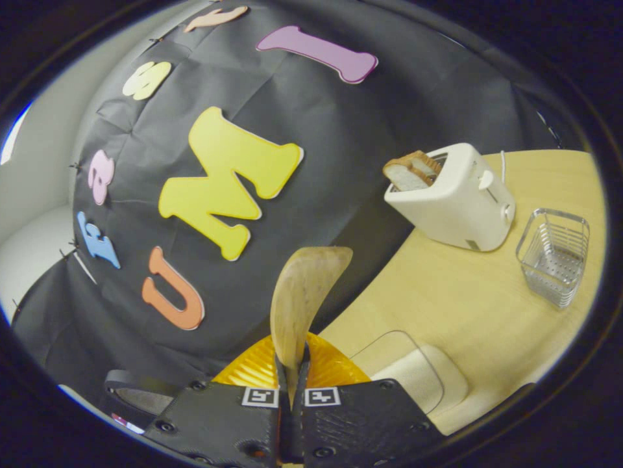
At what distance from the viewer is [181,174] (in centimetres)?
47.4

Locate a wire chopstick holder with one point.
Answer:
[555,257]

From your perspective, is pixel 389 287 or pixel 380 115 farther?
pixel 389 287

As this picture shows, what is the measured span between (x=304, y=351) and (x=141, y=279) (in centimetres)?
79.7

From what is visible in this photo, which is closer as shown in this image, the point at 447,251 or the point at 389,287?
the point at 447,251

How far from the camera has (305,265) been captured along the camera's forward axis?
9.3 centimetres

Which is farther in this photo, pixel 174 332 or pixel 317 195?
pixel 174 332

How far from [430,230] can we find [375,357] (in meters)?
0.324

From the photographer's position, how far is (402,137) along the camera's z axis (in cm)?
44.0

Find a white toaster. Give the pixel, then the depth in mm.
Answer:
(457, 198), 256 mm

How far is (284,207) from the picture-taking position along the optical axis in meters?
0.494

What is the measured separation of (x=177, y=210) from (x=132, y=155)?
0.994 ft

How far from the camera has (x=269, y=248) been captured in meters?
0.527

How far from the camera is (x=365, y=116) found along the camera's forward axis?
412 millimetres

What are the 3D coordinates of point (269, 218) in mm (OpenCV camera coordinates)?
(-98, -43, 503)

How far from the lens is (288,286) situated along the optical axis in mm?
91

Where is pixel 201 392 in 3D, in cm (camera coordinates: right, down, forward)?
(-4.1, 6.9, 5.2)

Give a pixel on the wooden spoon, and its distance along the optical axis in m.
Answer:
(302, 299), 0.093 m

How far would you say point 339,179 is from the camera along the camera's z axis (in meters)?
0.467

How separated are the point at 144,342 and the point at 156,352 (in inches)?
3.21
